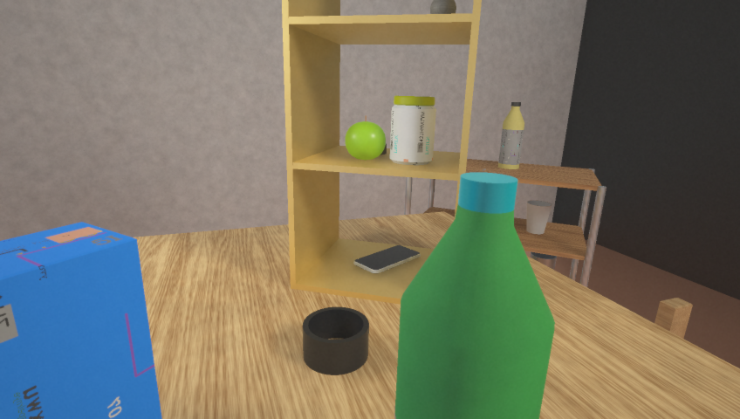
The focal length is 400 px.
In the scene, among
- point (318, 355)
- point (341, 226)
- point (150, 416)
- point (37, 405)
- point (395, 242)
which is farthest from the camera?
point (341, 226)

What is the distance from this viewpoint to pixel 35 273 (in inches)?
6.68

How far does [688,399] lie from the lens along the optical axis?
49.9cm

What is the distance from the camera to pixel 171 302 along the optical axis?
692mm

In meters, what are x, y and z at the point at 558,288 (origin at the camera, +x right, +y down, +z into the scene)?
(0.365, 0.153, 0.782)

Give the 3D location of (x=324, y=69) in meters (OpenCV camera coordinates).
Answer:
(-0.090, -0.275, 0.789)

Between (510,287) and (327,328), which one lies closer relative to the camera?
(510,287)

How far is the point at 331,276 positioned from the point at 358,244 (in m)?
0.18

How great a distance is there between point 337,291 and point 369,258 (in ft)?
0.46

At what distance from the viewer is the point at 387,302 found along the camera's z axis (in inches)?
28.02

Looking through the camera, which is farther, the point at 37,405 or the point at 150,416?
the point at 150,416

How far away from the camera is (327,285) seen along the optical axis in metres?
0.74

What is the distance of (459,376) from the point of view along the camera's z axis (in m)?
0.20

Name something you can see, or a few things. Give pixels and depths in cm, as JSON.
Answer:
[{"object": "ball", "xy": [443, 7], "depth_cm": 62.0}, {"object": "jar", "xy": [413, 130], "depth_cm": 66.9}, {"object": "phone", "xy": [387, 258], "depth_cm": 85.3}]

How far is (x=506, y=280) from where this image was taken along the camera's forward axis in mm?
205

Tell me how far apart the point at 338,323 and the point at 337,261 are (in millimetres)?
263

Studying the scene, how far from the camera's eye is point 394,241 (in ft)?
3.32

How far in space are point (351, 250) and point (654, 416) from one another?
0.60m
